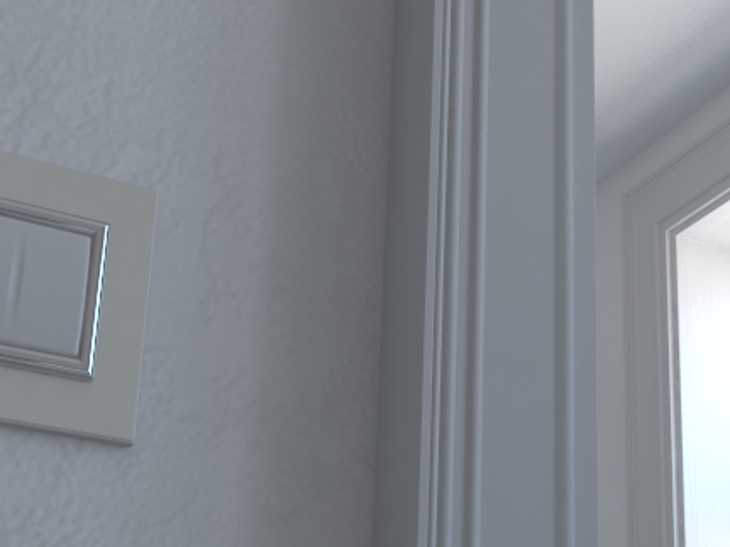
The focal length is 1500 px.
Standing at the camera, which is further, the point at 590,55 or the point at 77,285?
the point at 590,55

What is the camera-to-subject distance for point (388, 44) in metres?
0.84

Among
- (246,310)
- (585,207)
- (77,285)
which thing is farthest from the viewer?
(585,207)

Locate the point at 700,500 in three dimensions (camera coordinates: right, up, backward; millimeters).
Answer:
(764, -515, -3349)

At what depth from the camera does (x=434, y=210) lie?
0.75m

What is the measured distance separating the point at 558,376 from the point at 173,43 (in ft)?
0.84

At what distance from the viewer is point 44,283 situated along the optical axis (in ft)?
2.27

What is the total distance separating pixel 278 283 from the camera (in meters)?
0.76

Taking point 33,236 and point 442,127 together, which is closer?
point 33,236

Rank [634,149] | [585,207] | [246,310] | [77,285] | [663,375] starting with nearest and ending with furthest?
1. [77,285]
2. [246,310]
3. [585,207]
4. [663,375]
5. [634,149]

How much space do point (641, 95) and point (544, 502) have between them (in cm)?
298

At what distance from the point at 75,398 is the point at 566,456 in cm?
23

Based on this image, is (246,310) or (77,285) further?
(246,310)

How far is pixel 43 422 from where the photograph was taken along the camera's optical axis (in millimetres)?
672

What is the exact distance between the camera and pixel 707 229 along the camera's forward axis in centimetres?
358

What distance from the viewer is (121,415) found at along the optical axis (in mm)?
689

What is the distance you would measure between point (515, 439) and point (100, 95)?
0.26 m

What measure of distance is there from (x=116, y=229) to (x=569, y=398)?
0.23m

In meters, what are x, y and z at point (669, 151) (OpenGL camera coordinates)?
(0.75, 0.30, -3.70)

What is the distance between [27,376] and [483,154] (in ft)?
0.84

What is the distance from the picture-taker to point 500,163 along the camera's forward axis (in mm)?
786

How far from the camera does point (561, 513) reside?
28.3 inches

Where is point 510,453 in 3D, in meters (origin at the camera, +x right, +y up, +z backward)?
(0.07, -0.09, -0.72)
